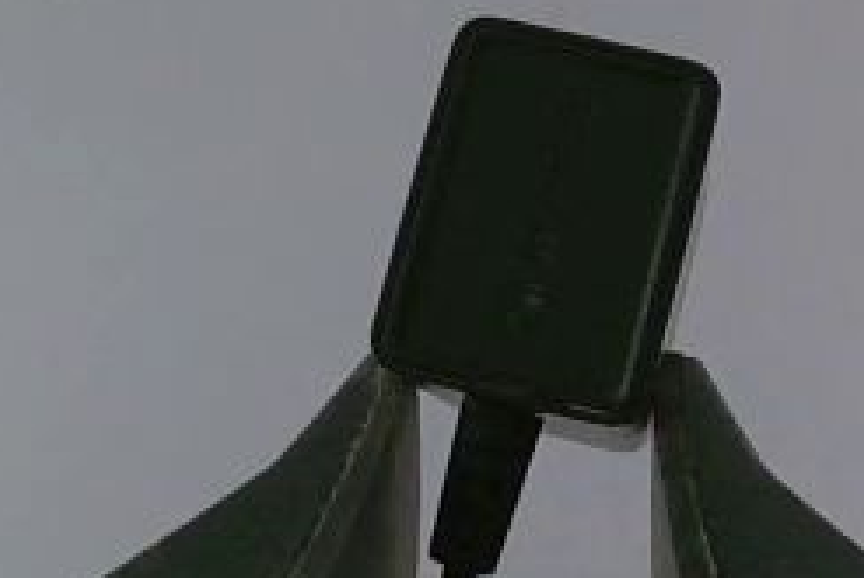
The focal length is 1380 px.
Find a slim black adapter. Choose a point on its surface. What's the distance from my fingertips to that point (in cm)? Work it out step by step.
Where the fingertips would meet: at (540, 391), depth ≈ 14.9 cm
Slim black adapter: at (564, 155), depth ≈ 12.8 cm
Ahead = object depth - fingertip depth = 12.8 - 14.9 = -2.1 cm
Right of the fingertips ≈ 0.3 cm
Down from the fingertips ≈ -2.4 cm
Straight-line distance = √(ahead² + right² + down²) = √((-2.1)² + 0.3² + (-2.4)²) = 3.2 cm
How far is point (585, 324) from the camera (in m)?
0.12
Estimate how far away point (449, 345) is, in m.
0.12
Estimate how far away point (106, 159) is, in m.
0.67
